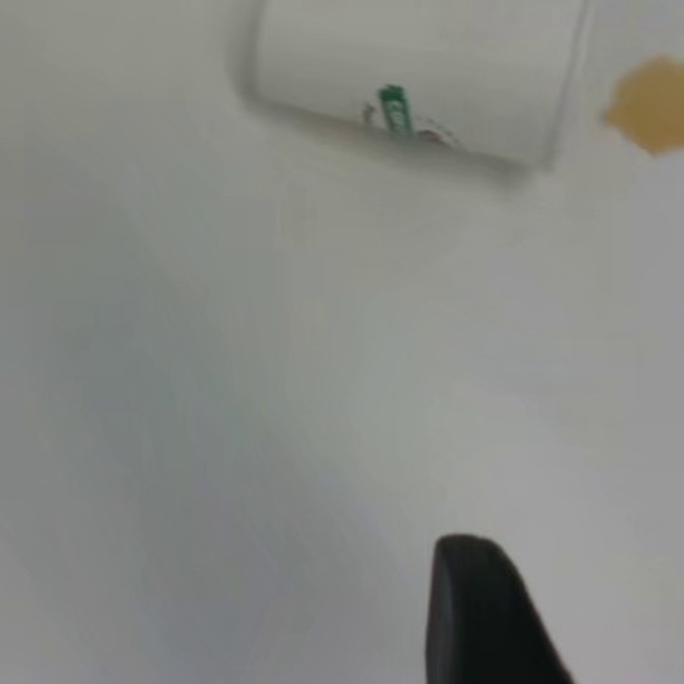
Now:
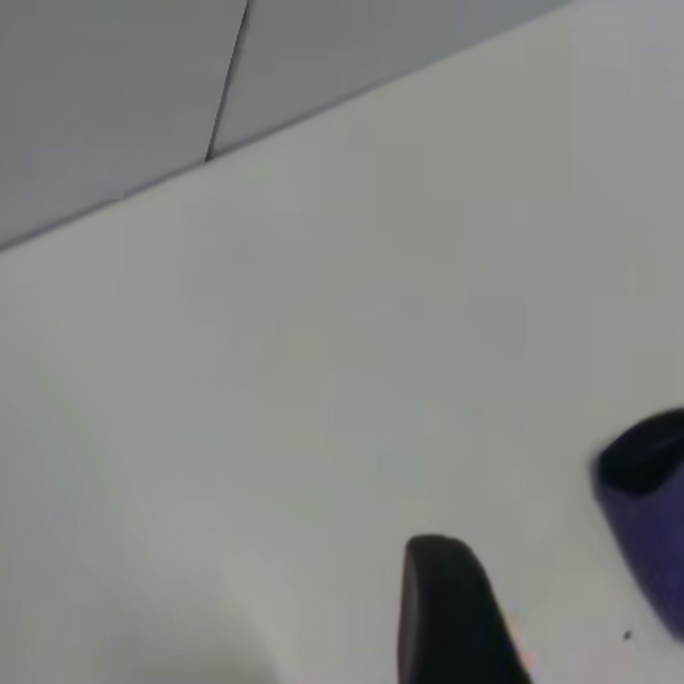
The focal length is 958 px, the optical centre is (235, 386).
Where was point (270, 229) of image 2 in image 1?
out of view
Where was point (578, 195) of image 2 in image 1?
out of view
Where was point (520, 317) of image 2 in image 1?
out of view
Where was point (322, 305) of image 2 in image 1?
out of view
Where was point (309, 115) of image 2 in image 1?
out of view
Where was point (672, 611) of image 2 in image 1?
out of view
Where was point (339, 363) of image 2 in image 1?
out of view
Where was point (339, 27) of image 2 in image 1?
out of view
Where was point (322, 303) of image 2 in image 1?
out of view
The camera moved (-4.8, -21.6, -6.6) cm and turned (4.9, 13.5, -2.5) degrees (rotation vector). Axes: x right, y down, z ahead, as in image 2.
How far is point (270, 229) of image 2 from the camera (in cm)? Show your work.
In image 1: out of view, so can't triangulate
Estimated depth ≈ 52.6 cm
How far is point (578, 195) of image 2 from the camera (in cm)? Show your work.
In image 1: out of view, so can't triangulate
Estimated depth ≈ 56.4 cm
